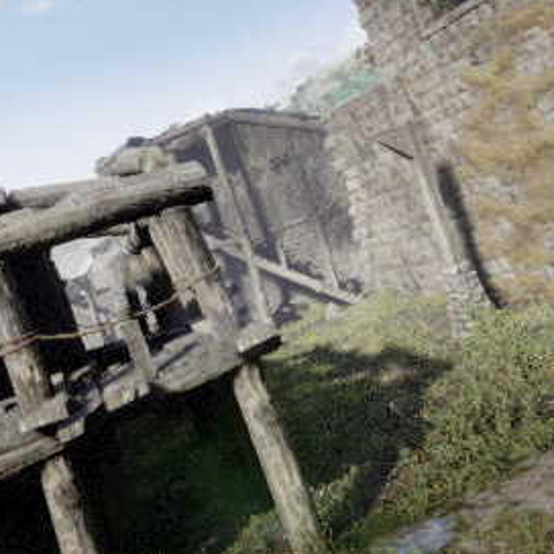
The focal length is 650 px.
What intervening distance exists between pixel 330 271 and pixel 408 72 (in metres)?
11.4

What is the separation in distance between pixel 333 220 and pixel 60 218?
71.9 feet

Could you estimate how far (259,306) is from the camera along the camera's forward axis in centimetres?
2873

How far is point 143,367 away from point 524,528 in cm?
424

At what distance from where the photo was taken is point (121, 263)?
1856 cm

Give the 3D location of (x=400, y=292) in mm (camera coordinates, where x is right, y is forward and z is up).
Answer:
(4013, 22486, -348)

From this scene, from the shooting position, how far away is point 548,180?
14953 mm

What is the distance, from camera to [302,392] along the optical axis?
1617cm

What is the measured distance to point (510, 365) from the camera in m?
12.0

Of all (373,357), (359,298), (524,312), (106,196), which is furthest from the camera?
(359,298)

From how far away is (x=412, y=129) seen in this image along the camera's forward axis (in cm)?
1565

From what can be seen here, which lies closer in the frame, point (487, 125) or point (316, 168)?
point (487, 125)

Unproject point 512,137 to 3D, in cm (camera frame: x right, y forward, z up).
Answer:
(538, 1531, 332)

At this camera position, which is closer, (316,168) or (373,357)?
(373,357)

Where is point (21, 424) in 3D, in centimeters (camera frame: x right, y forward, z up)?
(-264, 674, -148)

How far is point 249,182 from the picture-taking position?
3033cm

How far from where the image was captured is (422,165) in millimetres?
15682

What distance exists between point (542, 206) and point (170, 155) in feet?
60.0

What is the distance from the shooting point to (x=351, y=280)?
93.5 ft

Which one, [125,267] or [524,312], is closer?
[524,312]

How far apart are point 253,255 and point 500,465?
825 inches

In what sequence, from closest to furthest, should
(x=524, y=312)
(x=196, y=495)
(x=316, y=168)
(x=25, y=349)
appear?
1. (x=25, y=349)
2. (x=196, y=495)
3. (x=524, y=312)
4. (x=316, y=168)

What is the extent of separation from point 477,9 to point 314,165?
14.6 m
